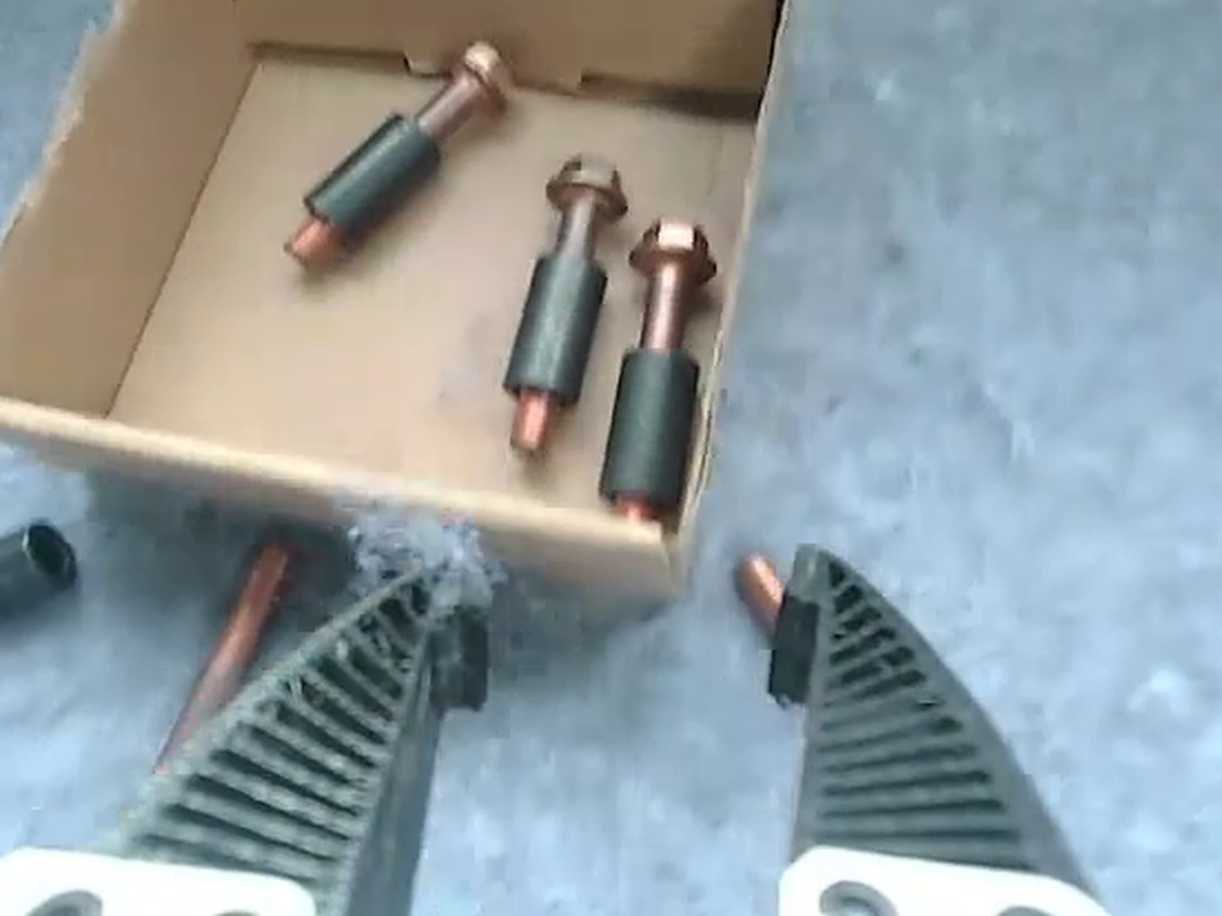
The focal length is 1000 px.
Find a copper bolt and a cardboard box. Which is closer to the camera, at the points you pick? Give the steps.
Copper bolt: at (231, 655), depth ≈ 22.1 cm
Cardboard box: at (143, 338), depth ≈ 25.9 cm
Compare the depths: 22.1 < 25.9
Answer: copper bolt
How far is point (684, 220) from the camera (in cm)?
24.9
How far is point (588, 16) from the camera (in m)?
0.248
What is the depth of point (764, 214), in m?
0.249
